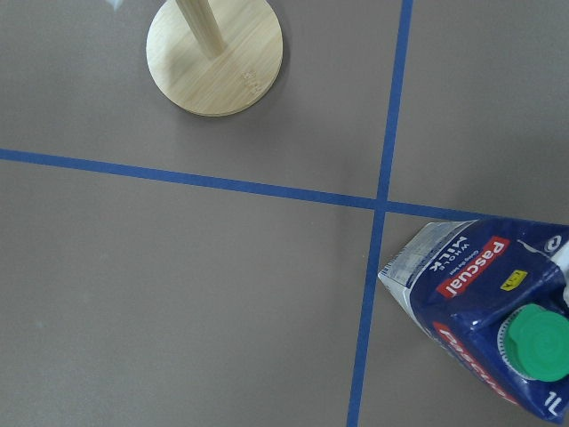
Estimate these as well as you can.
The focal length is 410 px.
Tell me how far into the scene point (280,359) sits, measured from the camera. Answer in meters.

0.377 meters

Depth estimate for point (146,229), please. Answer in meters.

0.387 meters

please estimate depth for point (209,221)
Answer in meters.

0.385 meters

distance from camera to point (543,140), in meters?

0.375 meters

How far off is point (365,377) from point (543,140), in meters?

0.269 meters

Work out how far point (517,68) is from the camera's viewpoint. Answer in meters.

0.378 meters

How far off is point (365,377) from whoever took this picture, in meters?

0.374 meters

